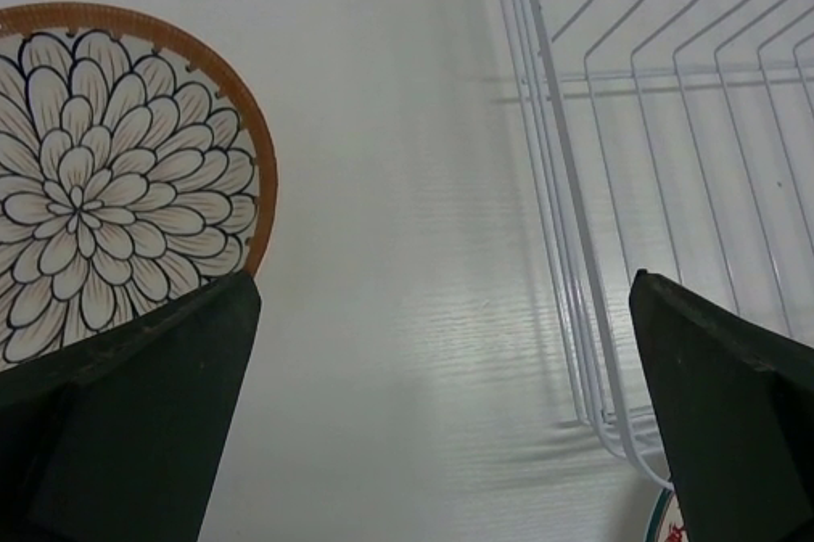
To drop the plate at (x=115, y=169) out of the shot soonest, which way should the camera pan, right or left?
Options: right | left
right
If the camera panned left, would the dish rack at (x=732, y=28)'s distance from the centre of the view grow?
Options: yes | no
yes
